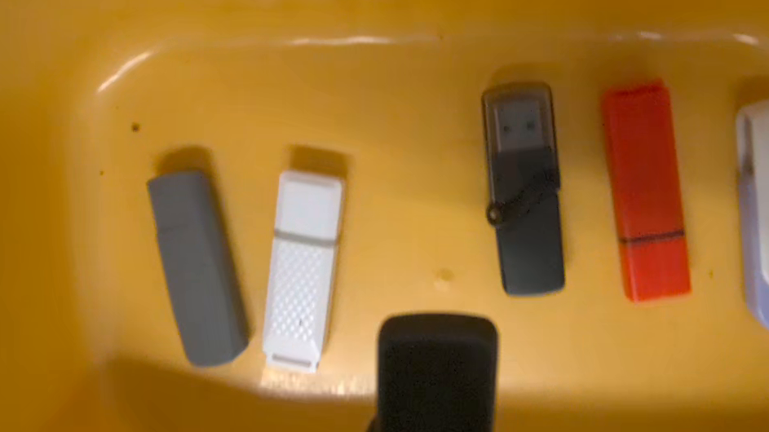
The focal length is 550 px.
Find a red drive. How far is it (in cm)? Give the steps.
Location: (637, 108)
Edge pixels: (633, 87), (659, 298)
Size in pixels = sqrt((659 - 633)^2 + (298 - 87)^2) = 213 px
Physical size ≈ 5.5 cm
Depth = focal length * physical size / size in pixels = 550 * 5.5 / 213 = 14.2 cm
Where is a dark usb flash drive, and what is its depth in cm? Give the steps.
Location: (517, 105)
Edge pixels: (517, 84), (528, 295)
Size in pixels = sqrt((528 - 517)^2 + (295 - 84)^2) = 211 px
Physical size ≈ 5.5 cm
Depth = focal length * physical size / size in pixels = 550 * 5.5 / 211 = 14.3 cm
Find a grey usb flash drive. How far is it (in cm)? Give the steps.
Location: (191, 237)
Edge pixels: (176, 173), (220, 363)
Size in pixels = sqrt((220 - 176)^2 + (363 - 173)^2) = 195 px
Physical size ≈ 5.5 cm
Depth = focal length * physical size / size in pixels = 550 * 5.5 / 195 = 15.5 cm
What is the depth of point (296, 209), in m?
0.156
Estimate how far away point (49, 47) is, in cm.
14.3
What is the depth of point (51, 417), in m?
0.166
